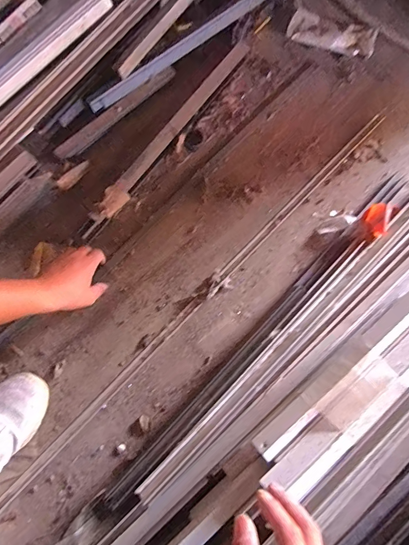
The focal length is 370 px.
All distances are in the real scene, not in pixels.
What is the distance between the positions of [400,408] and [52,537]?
1.945ft

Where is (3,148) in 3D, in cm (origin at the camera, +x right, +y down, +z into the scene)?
(-33.4, -20.6, 62.7)

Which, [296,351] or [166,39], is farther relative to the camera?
[166,39]

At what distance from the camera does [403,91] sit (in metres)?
0.82

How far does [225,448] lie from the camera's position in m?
0.59

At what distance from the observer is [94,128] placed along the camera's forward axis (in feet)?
2.44

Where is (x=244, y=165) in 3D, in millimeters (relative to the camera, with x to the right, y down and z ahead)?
(80, -213, 754)

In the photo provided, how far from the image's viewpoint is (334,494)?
0.52m

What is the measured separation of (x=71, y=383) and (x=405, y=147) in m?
0.81

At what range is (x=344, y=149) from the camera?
77.4 centimetres

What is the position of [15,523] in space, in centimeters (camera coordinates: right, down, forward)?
(-31.3, 41.5, 60.2)

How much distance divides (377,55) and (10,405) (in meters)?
1.01

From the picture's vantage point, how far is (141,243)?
2.342 ft

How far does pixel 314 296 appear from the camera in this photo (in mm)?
676

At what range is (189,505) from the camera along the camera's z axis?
1.892 feet

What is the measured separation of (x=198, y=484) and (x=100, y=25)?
0.79 m

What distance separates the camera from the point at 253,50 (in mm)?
812

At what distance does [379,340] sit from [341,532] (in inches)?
10.65

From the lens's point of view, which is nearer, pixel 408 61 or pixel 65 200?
pixel 65 200

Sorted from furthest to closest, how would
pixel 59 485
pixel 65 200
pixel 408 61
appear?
pixel 408 61 > pixel 65 200 > pixel 59 485

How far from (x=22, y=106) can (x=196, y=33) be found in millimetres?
380

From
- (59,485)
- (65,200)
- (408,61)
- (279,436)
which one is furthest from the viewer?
(408,61)
